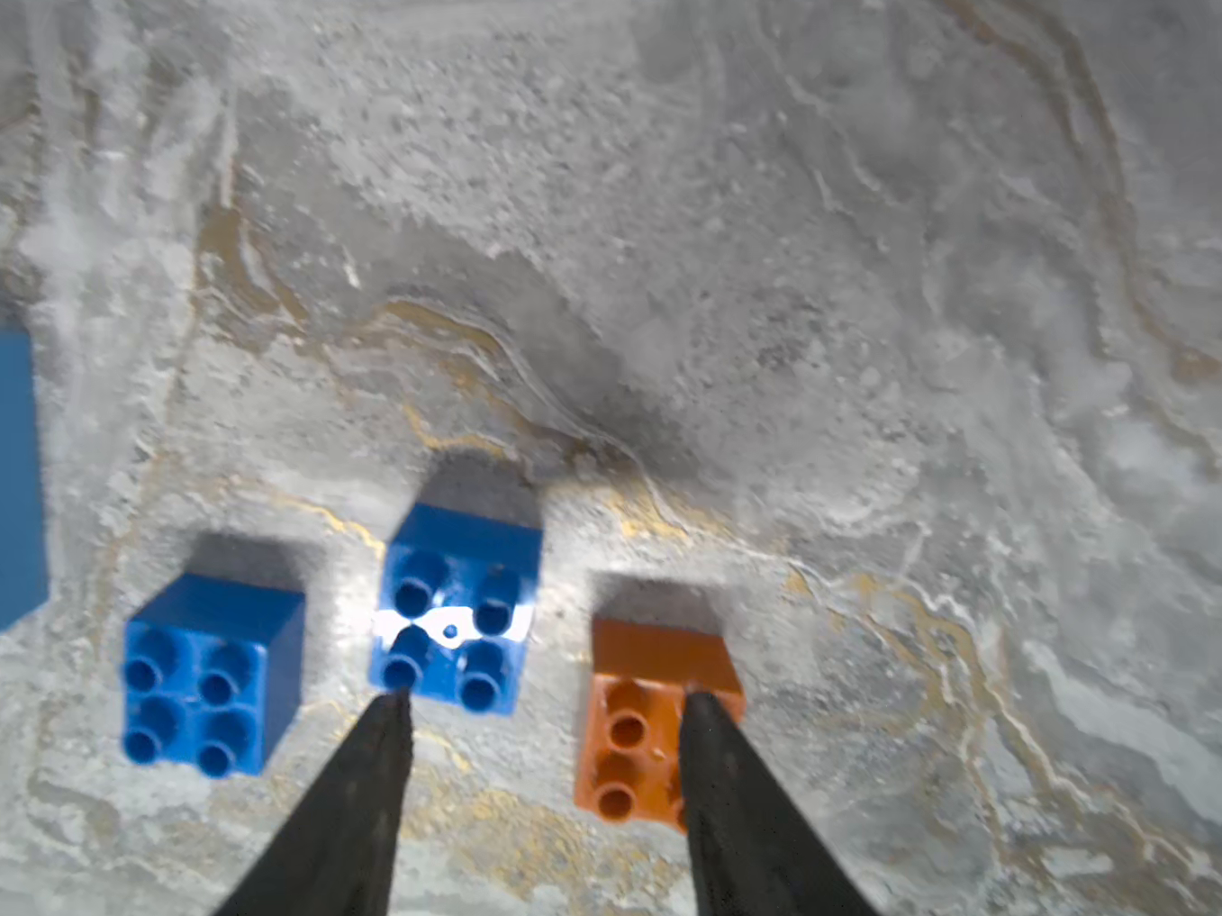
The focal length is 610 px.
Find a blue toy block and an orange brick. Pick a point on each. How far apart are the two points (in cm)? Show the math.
Blue toy block: at (462, 561), depth ≈ 12.1 cm
Orange brick: at (648, 662), depth ≈ 13.0 cm
Difference across the image ≈ 4.5 cm
Depth difference = 13.0 - 12.1 = 0.9 cm
Straight-line distance = √(difference across the image² + depth difference²) = √(4.5² + 0.9²) = 4.6 cm
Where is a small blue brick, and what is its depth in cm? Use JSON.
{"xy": [216, 636], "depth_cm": 12.8}
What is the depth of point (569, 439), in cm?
13.6
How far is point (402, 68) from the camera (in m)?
0.123
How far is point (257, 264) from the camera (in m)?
0.132
